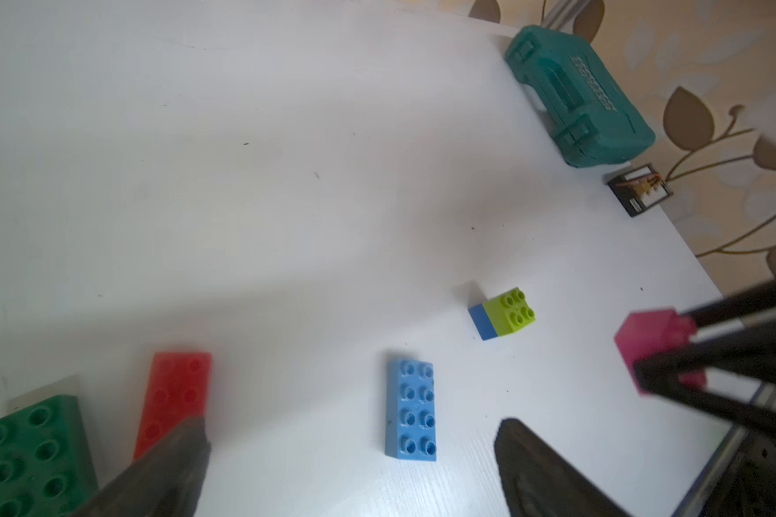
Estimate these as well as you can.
- What's the distance between the gripper's fingertips and the dark green brick at [33, 461]?
[a] 3.3 inches
[b] 6.6 inches
[c] 1.6 inches
- b
